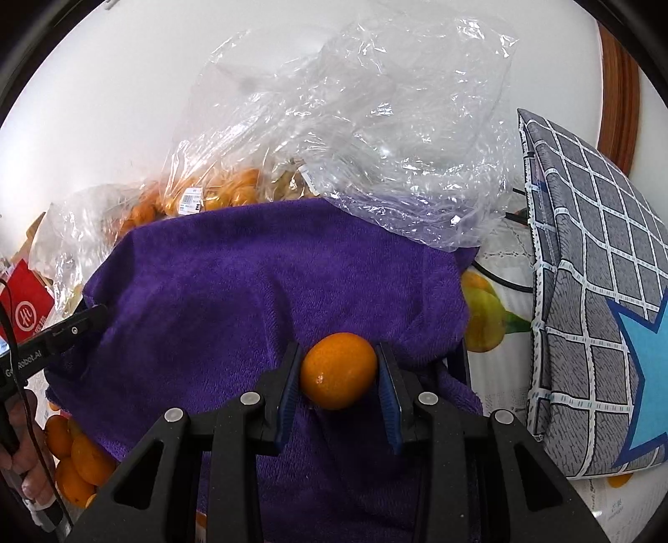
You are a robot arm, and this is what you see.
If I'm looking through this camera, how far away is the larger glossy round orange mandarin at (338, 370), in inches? 3.7
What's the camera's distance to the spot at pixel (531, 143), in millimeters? 165
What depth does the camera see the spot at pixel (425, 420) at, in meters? 0.066
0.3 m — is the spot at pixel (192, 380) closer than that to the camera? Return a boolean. true
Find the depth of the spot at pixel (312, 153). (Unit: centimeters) 21.1
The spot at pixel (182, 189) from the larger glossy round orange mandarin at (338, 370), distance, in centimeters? 33.5
